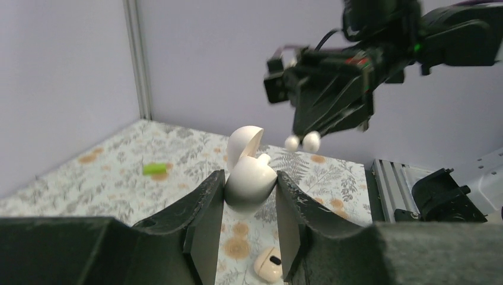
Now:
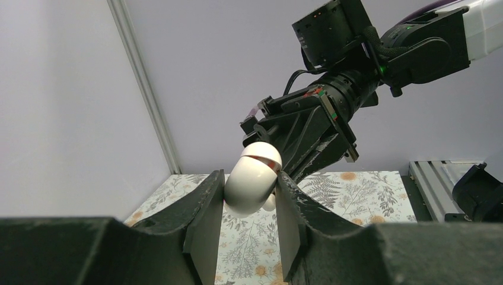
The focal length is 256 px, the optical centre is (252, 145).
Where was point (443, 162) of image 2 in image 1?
[403, 165]
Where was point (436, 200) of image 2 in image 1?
[390, 196]
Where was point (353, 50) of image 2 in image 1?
moved
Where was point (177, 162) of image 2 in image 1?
[149, 107]
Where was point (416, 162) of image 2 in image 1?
[380, 160]
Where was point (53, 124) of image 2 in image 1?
[14, 23]
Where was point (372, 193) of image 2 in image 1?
[336, 179]
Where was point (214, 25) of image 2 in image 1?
out of view
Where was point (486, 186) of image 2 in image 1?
[442, 188]
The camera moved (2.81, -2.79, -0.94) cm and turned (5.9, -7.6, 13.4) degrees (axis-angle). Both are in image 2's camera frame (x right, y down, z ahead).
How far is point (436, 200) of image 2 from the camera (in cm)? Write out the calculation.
Match in image 1: (390, 196)
Lens distortion: small
Corrected for the turn = (390, 196) rotated by (-5.9, 7.6, -13.4) degrees = (453, 188)
Shift in x = 453 - 436 = 17 px
Pixels from centre = 453 - 252 = 201 px
Depth = (focal length * move right - pixels from centre * move ahead) / shift = (256 * 2.81 - 201 * (-0.94)) / 17 = (719.36 - (-188.94)) / 17 = 908.3 / 17 = 53.4 cm
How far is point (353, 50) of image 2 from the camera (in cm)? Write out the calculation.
Match in image 1: it moved, so can't triangulate
Depth ≈ 27.5 cm
